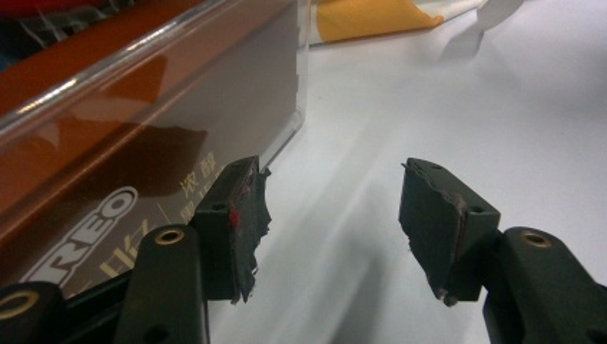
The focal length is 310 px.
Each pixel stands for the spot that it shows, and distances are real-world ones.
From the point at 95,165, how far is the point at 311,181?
0.086 m

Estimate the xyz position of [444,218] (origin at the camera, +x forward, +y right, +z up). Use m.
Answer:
(0.072, 0.033, -0.011)

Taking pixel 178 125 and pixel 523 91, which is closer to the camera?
pixel 178 125

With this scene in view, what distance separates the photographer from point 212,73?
3.46 inches

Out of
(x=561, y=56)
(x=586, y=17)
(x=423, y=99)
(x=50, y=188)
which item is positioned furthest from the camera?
(x=586, y=17)

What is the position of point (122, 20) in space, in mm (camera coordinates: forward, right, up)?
(101, -59, 50)

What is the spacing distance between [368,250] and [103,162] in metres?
0.091

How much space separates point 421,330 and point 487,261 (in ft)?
0.152

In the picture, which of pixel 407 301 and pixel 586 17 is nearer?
pixel 407 301

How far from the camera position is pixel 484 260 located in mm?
69

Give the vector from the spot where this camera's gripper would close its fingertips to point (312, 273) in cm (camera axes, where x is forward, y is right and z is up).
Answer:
(0.0, -0.7, -3.0)

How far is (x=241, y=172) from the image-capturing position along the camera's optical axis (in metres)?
0.083

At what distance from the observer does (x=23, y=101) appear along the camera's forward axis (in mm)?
73

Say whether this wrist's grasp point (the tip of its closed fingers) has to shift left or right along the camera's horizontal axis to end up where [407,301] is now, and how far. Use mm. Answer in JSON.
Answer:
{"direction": "right", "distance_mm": 26}

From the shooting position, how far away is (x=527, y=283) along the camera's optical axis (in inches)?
2.09

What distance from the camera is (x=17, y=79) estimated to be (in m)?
0.080

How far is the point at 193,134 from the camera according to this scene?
0.296 feet

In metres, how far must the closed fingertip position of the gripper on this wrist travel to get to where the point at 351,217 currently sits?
0.021

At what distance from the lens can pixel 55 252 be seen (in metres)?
0.064

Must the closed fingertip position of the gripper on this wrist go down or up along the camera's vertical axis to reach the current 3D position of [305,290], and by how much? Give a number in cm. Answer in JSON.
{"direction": "down", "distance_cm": 3.5}

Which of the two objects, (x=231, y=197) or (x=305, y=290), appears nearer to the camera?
(x=231, y=197)

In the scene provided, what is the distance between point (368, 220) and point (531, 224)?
6.8cm

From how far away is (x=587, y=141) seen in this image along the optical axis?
0.156 metres

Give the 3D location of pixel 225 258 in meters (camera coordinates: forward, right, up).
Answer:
(0.067, -0.017, -0.019)

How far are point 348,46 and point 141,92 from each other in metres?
0.163

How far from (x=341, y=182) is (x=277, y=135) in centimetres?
3.6

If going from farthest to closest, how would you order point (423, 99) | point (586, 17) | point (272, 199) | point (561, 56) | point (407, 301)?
point (586, 17) > point (561, 56) > point (423, 99) > point (272, 199) > point (407, 301)
